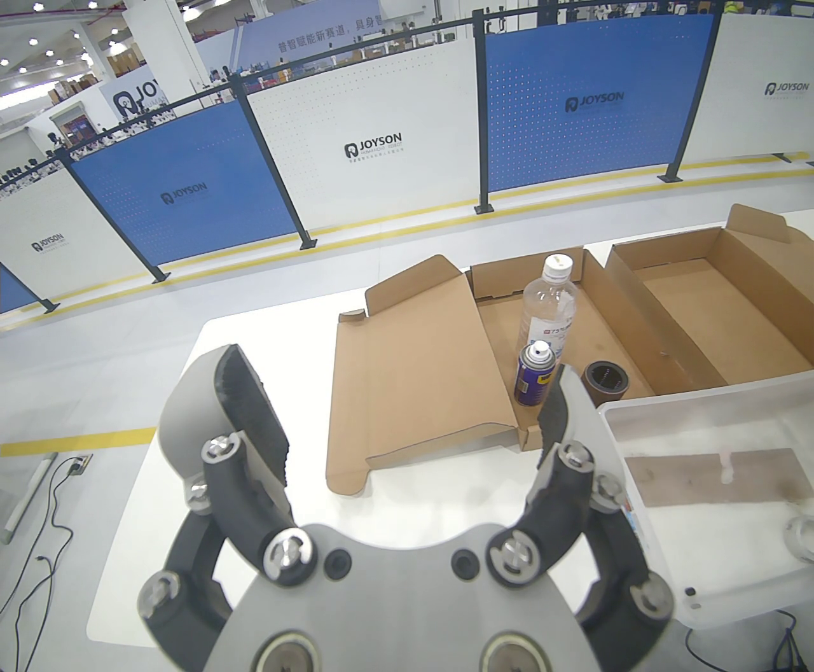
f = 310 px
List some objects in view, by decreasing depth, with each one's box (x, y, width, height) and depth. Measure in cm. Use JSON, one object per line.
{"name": "blue partition panel", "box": [76, 102, 220, 162], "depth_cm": 222.6}
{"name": "white partition panel", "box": [249, 39, 229, 189], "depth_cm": 205.7}
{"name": "blue partition panel", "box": [486, 15, 226, 176], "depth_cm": 189.9}
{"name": "open cardboard box", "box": [326, 248, 368, 246], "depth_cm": 46.9}
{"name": "brown cylindrical container", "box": [581, 361, 48, 46], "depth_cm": 38.2}
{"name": "clear plastic bottle", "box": [516, 254, 61, 107], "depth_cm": 36.9}
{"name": "blue spray can", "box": [514, 340, 42, 66], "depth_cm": 36.8}

